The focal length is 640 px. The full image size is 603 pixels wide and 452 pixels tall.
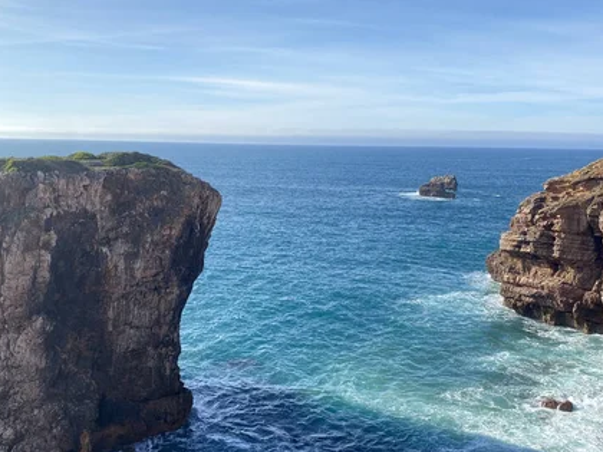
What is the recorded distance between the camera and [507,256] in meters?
73.1

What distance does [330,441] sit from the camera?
4388 centimetres

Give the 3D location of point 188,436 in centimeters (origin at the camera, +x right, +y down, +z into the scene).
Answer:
(-802, 1502, 4476)

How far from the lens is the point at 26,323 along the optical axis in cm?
3944

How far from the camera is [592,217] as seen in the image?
6513cm

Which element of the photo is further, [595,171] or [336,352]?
[595,171]

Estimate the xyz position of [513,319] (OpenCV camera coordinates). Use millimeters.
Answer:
(22446, 9956, 68656)

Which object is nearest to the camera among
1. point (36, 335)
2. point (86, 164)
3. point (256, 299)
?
point (36, 335)

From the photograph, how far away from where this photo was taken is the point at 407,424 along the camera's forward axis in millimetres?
45803

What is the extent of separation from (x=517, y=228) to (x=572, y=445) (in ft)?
110

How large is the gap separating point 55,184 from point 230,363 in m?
23.7

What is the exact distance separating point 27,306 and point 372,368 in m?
29.1

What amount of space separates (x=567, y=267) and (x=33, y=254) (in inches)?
2042

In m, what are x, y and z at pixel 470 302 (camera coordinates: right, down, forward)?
(19.40, 8.82, 74.43)

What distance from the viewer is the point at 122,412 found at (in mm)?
44047

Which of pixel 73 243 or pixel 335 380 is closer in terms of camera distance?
pixel 73 243

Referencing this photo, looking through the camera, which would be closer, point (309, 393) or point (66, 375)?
point (66, 375)

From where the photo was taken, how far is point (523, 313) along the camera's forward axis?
70.1 meters

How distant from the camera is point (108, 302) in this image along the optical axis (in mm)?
43977

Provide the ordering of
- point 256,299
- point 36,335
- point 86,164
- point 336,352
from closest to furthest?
point 36,335, point 86,164, point 336,352, point 256,299

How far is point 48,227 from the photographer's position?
4109 cm

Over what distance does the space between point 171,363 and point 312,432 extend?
449 inches

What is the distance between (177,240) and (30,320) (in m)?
11.6
